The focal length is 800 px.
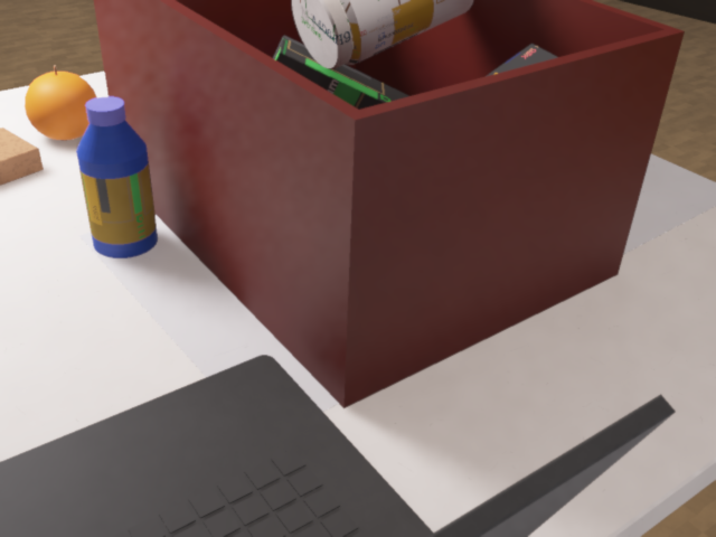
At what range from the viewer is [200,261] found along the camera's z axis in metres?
0.706

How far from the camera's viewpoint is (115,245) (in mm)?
696

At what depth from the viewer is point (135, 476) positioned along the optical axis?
0.492m

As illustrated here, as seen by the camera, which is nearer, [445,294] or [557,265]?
[445,294]

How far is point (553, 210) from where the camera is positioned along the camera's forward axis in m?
0.600

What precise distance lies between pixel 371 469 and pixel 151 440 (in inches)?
5.66

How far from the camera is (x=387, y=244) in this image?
50.5 centimetres

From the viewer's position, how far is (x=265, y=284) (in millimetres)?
606

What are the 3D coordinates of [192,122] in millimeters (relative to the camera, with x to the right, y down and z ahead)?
(-129, -114, 622)

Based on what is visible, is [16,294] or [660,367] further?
[16,294]

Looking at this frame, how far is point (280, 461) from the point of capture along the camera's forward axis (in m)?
0.504

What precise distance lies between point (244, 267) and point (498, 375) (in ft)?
0.699

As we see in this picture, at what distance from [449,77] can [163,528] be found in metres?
0.521

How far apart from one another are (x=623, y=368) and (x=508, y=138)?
210 millimetres

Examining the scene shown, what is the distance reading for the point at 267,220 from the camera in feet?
1.863

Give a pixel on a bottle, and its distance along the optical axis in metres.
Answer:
[116,182], 0.662 metres

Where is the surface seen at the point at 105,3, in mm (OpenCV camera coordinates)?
(-220, -231, 697)

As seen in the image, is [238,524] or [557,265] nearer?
[238,524]
